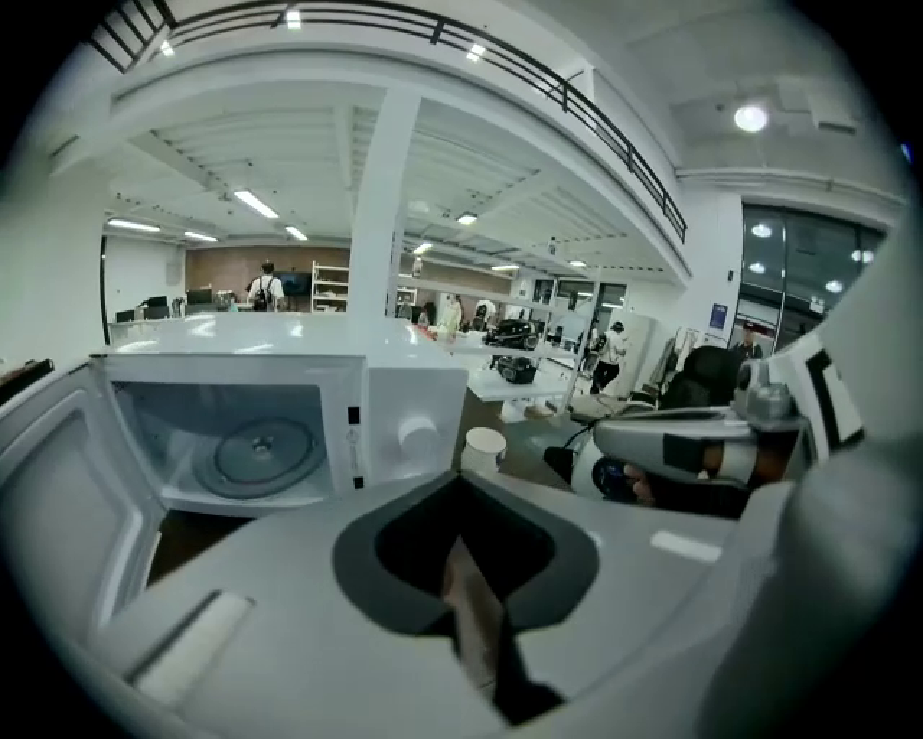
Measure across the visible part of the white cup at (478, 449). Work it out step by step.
Physical span ≈ 6.7 cm
Opposite edges: (463, 449), (505, 449)
Apparent span = 505 − 463 = 42 px
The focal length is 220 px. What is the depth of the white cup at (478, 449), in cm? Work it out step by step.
Distance from the camera = focal length × physical span / apparent span = 220 × 6.7 / 42 = 35.1 cm
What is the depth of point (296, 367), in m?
0.164
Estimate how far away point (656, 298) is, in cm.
343.1
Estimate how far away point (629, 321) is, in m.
3.721
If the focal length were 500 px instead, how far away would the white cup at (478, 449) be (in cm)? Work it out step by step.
Distance from the camera = focal length × physical span / apparent span = 500 × 6.7 / 42 = 79.8 cm
